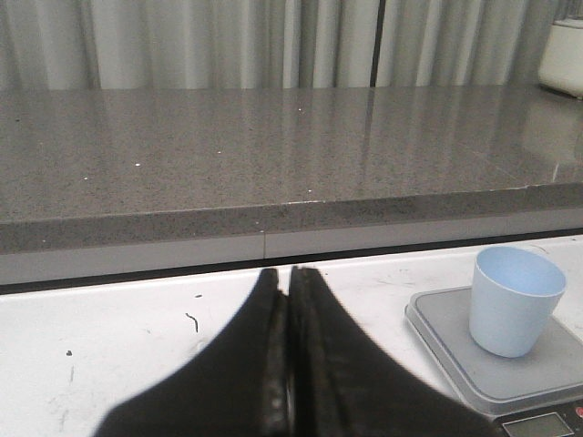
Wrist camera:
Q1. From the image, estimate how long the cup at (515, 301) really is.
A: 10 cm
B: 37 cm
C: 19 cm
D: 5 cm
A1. A

